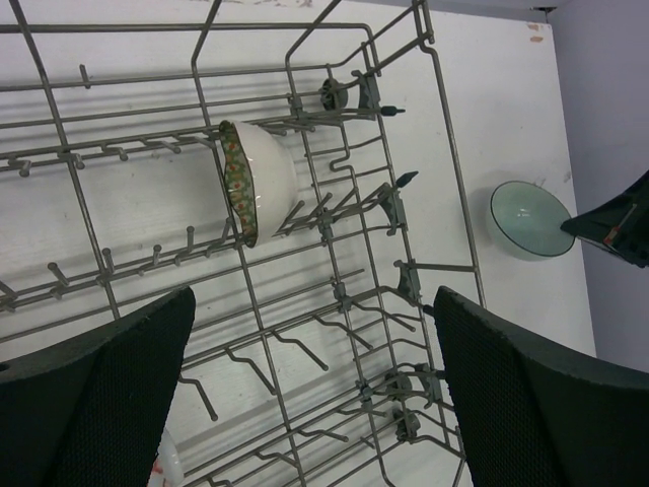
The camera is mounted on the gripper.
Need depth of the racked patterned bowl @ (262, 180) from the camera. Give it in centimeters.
About 26.7 centimeters.
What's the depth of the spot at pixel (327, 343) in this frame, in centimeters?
About 43.3 centimeters.
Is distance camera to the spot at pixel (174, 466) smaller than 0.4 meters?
Yes.
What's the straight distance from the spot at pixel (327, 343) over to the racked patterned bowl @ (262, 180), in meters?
About 0.227 meters.
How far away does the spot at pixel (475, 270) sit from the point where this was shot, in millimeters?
About 319 millimeters.
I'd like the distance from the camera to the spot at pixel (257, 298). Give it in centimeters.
About 39.6 centimeters.
